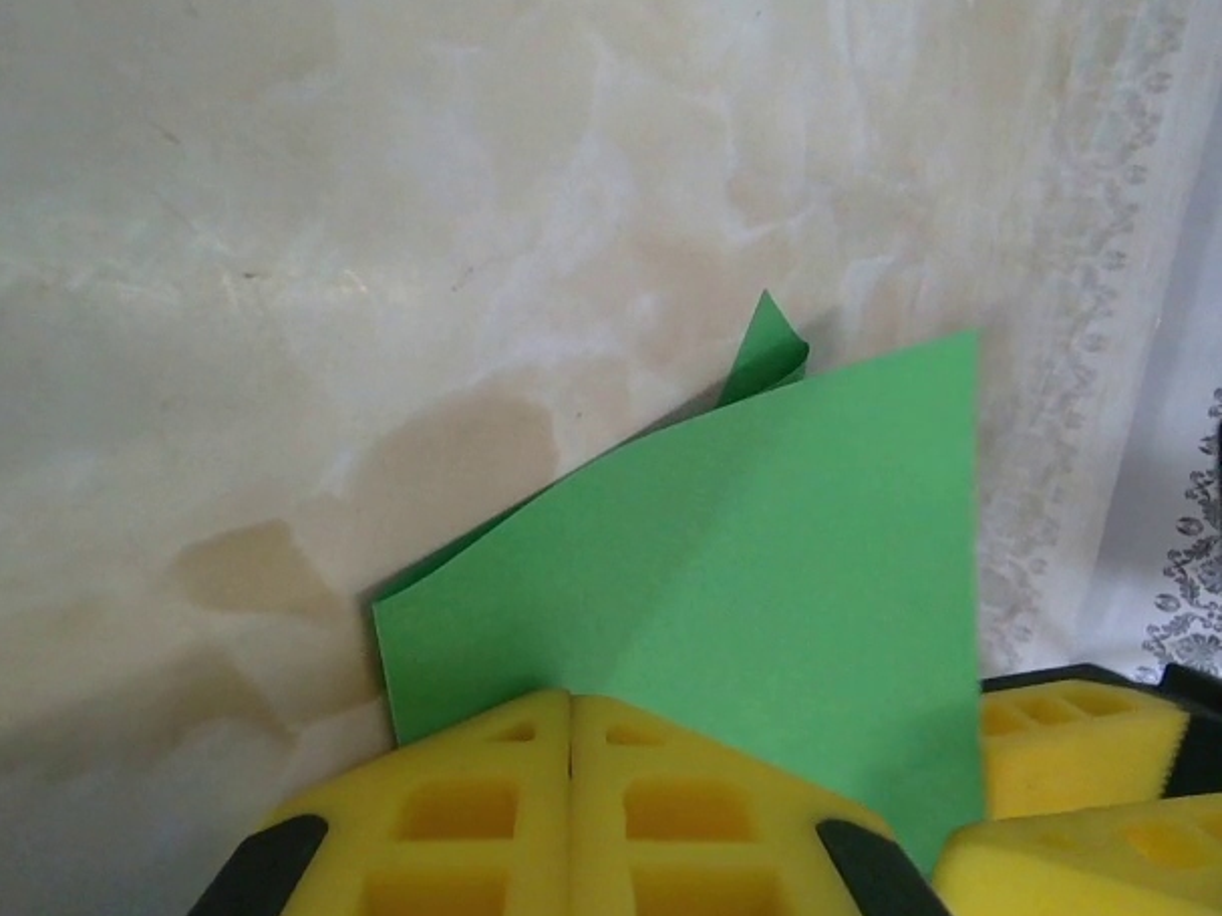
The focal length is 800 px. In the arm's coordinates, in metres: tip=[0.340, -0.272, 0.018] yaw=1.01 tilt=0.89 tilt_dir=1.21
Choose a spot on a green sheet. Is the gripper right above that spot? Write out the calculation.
Green sheet: pixel (753, 574)
Where the gripper would land: (551, 724)
Error right in the picture ≈ 0.034 m
Error up in the picture ≈ 0.010 m
Picture right, in the arm's axes = (cos(yaw), sin(yaw)) = (cos(1.01), sin(1.01)) = (0.532, 0.847)
Picture up, in the arm's axes = (-sin(yaw), cos(yaw)) = (-0.847, 0.532)
Move = error right · picture right + error up · picture up = 0.034 · (0.532, 0.847) + 0.010 · (-0.847, 0.532) = (0.010, 0.034) m
Target = tip + move = (0.340, -0.272) + (0.010, 0.034) = (0.350, -0.238) m
Distance to move = √(0.010² + 0.034²) = 0.035 m
Lined up (within 0.02 m)? 0.035 ≥ 0.02, so no
